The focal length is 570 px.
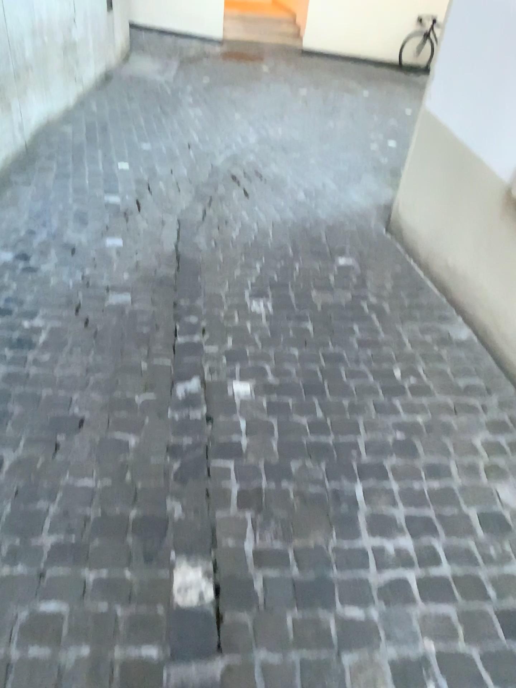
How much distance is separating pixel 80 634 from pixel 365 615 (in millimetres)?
674

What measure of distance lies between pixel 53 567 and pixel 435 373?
5.23 feet

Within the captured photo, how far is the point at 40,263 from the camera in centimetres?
292

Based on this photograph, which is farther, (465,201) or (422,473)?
(465,201)

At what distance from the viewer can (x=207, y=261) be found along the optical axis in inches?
125

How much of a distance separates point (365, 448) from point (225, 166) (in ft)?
11.5

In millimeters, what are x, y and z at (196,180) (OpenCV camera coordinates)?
(-474, -1222, 4473)

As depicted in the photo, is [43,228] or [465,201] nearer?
[465,201]

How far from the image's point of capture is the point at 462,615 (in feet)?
4.66

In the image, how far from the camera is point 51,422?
1.92m

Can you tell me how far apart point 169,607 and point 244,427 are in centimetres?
72

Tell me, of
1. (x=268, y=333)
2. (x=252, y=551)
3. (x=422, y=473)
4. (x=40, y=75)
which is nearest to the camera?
(x=252, y=551)

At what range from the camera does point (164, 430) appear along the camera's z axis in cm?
195

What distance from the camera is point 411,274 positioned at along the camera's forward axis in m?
3.17

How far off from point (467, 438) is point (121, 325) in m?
1.48

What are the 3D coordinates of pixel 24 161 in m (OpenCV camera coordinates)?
(-1.71, -1.29, 4.20)

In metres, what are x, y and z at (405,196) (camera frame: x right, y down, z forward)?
(0.86, -0.81, 3.31)

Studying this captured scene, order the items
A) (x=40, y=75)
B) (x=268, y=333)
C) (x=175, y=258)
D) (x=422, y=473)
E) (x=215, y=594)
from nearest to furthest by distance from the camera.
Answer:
1. (x=215, y=594)
2. (x=422, y=473)
3. (x=268, y=333)
4. (x=175, y=258)
5. (x=40, y=75)

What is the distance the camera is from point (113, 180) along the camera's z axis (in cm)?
421

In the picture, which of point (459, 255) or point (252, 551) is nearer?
point (252, 551)

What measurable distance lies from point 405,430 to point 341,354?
50 cm

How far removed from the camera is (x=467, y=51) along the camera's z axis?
8.56 feet

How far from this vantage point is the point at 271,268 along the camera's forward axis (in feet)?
10.3
